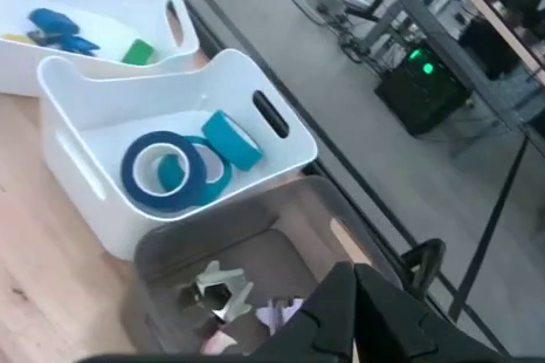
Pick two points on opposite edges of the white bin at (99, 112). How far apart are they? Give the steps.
Real span ≈ 20.6 cm
Edge pixels: (55, 176), (259, 68)
Span in pixels = √((259 - 55)² + (176 - 68)²) = 231 px
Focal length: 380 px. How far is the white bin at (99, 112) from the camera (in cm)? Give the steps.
Depth = focal length × real span / span in pixels = 380 × 20.6 / 231 = 33.9 cm
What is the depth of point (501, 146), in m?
3.895
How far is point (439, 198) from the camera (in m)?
2.537
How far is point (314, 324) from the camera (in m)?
0.068
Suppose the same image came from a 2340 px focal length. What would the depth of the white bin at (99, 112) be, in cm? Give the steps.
Depth = focal length × real span / span in pixels = 2340 × 20.6 / 231 = 208.7 cm
